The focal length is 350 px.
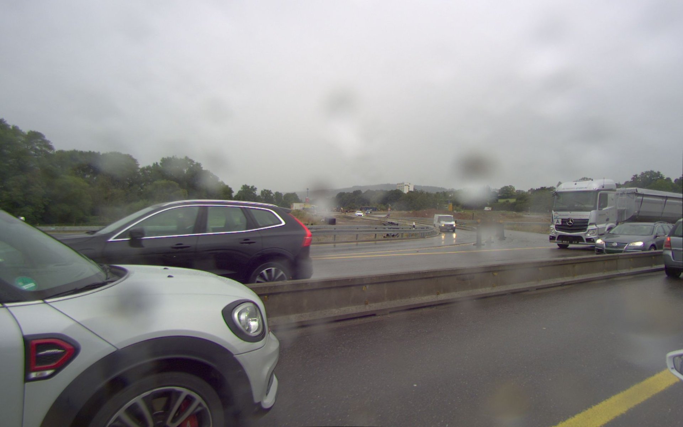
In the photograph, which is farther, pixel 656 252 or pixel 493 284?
pixel 656 252

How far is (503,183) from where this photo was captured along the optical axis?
74.1 ft

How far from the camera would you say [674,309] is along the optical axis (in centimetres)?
855

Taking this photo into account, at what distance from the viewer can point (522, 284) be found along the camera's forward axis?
288 inches

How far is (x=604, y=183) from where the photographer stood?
58.9 feet

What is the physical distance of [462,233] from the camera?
23.4 m

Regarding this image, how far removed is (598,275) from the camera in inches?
357

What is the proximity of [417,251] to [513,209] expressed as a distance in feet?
36.0

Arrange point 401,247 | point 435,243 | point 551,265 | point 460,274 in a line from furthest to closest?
point 435,243
point 401,247
point 551,265
point 460,274

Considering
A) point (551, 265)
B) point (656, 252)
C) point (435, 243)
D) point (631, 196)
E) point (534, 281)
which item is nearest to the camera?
point (534, 281)

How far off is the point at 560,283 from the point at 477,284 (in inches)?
101

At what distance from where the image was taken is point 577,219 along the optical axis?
1821 cm

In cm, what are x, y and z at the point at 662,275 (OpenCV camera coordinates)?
(826, 149, 909)

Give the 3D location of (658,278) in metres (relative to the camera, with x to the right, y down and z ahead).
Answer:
(8.11, 1.54, 9.03)

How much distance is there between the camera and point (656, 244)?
30.0ft

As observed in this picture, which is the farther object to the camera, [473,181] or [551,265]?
[473,181]

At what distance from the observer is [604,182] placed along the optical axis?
18.0m

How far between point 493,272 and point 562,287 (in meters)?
2.28

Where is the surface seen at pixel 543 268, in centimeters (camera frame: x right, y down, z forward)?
(441, 111, 775)

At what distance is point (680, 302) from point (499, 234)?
63.3 ft

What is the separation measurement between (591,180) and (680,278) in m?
10.9

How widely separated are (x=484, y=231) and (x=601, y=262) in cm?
1415
